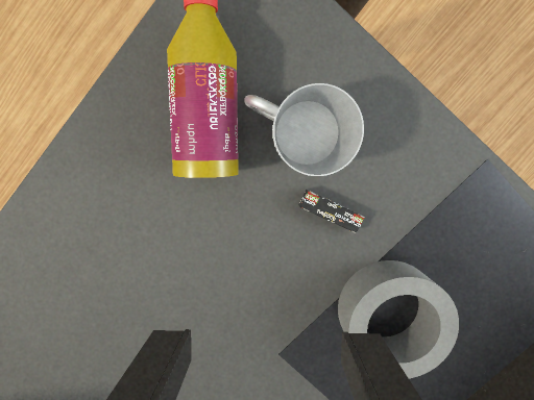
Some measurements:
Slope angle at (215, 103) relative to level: 27°
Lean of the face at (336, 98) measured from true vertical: 3°
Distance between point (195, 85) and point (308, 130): 4.9 in
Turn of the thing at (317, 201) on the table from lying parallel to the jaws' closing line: 25°
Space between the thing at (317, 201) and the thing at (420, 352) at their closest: 1.8 in
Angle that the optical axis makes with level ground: 80°
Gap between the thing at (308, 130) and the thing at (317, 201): 0.9 in
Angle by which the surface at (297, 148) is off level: 0°
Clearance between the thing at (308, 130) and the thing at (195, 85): 0.3 in
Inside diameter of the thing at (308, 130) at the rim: 3.0 in
